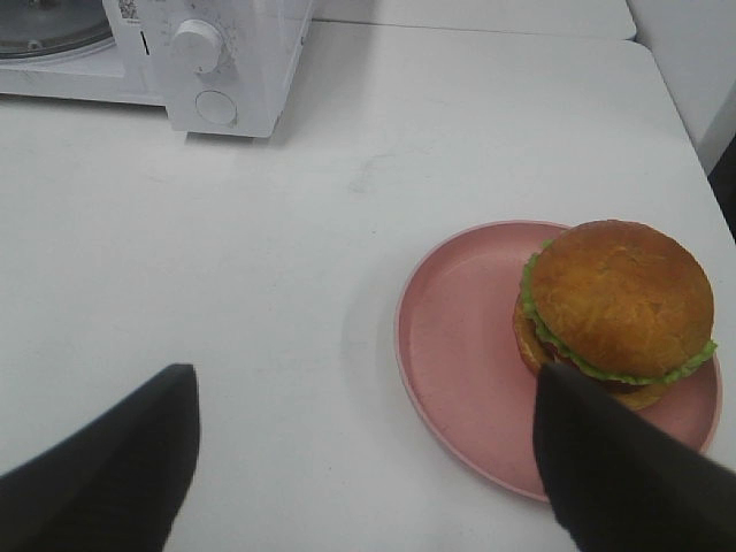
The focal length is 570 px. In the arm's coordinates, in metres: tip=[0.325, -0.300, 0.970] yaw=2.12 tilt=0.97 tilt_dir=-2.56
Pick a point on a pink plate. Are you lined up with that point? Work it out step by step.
Pink plate: at (455, 346)
Spot straight below the gripper: below the image
Gap right in the image: about 0.056 m
Gap up in the image: about 0.128 m
Image right, in the arm's axes = (cos(yaw), sin(yaw)) = (cos(2.12), sin(2.12)) = (-0.522, 0.853)
Image up, in the arm's axes = (-sin(yaw), cos(yaw)) = (-0.853, -0.522)
Move = gap right * image right + gap up * image up = 0.056 * (-0.522, 0.853) + 0.128 * (-0.853, -0.522) = (-0.138, -0.019) m
Goal = tip + move = (0.325, -0.300) + (-0.138, -0.019) = (0.187, -0.319) m
Distance to move = sqrt((-0.138)^2 + (-0.019)^2) = 0.139 m
Lined up (within 0.02 m)? 0.139 >= 0.02, so no
